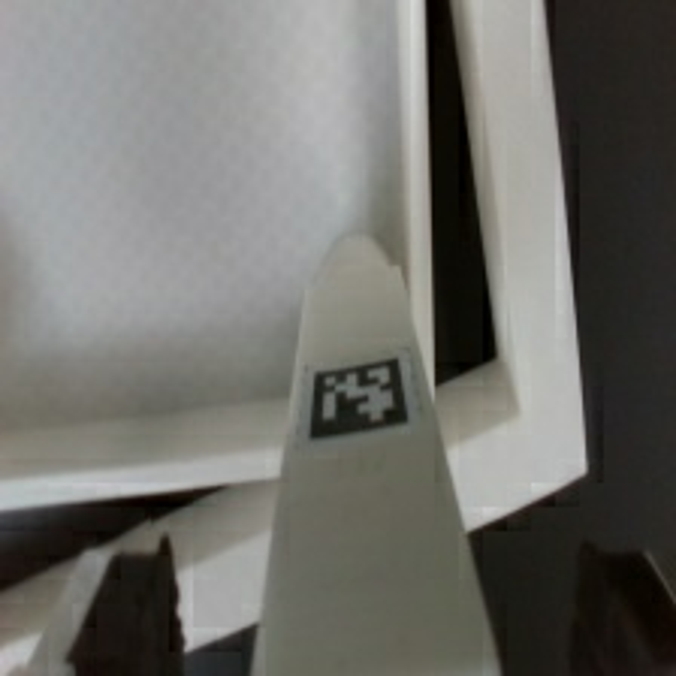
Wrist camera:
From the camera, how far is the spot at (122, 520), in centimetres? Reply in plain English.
In this image, the depth of the spot at (122, 520) is roughly 20.3cm.
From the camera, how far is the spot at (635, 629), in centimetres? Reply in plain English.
In this image, the depth of the spot at (635, 629) is roughly 7.1cm.
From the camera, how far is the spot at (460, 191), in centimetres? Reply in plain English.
In this image, the depth of the spot at (460, 191) is roughly 17.4cm.
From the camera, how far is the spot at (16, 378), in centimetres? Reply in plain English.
In this image, the depth of the spot at (16, 378) is roughly 18.9cm.
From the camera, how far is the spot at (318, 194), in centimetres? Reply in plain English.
In this image, the depth of the spot at (318, 194) is roughly 17.4cm.
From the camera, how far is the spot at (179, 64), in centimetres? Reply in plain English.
In this image, the depth of the spot at (179, 64) is roughly 16.7cm.
